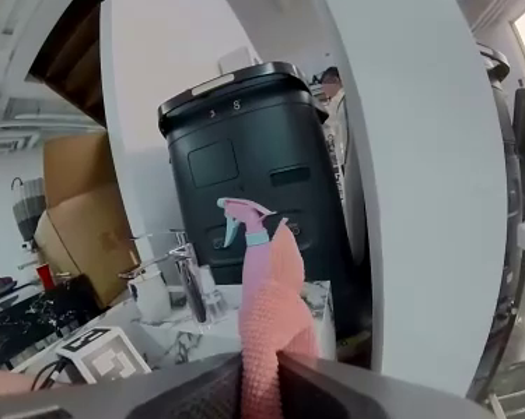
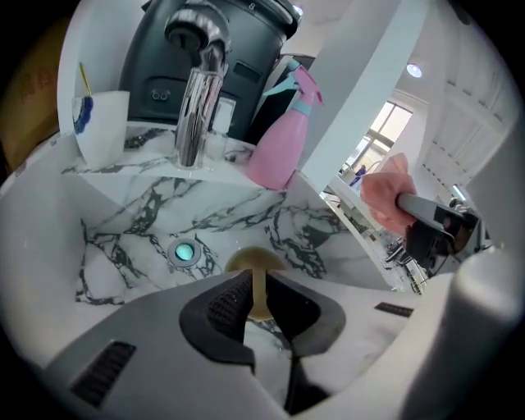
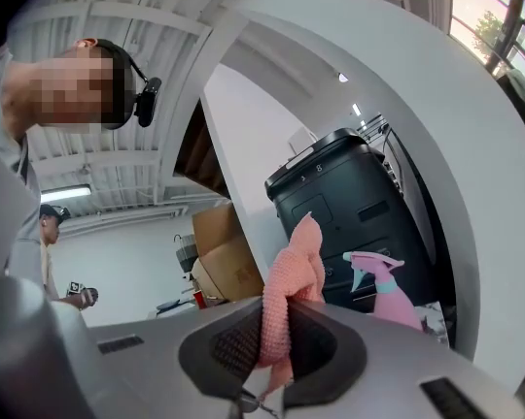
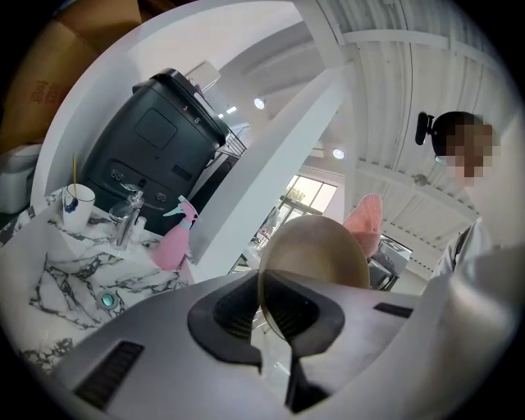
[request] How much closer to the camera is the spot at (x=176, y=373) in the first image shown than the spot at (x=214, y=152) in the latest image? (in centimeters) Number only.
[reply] 60.0
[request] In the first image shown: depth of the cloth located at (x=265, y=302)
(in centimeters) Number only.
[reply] 9.7
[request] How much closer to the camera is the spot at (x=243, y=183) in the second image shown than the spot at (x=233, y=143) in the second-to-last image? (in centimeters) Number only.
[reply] 85.7
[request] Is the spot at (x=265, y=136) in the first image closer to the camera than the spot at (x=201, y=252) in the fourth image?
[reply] no
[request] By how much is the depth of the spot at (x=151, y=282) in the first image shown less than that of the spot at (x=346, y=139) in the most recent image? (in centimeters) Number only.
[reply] 104.2
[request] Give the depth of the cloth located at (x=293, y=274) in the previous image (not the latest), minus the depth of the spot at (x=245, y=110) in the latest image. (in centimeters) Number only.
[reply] -409.6
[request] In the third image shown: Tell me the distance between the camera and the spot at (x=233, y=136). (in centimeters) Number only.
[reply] 109.4
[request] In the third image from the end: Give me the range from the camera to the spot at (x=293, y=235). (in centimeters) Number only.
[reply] 24.0
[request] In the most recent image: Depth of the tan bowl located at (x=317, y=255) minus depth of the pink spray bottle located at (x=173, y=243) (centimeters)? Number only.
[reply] -15.4
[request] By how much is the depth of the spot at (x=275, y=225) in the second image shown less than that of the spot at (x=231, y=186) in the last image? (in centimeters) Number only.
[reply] 28.1
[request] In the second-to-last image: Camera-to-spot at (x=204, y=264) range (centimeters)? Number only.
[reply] 77.6
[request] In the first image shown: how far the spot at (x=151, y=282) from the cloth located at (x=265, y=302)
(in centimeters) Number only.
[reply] 36.1
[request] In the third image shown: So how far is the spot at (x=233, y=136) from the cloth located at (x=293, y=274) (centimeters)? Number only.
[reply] 120.2
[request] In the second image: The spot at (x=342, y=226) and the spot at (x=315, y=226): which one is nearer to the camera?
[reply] spot at (x=342, y=226)
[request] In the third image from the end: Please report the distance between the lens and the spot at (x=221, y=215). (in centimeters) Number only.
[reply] 22.5
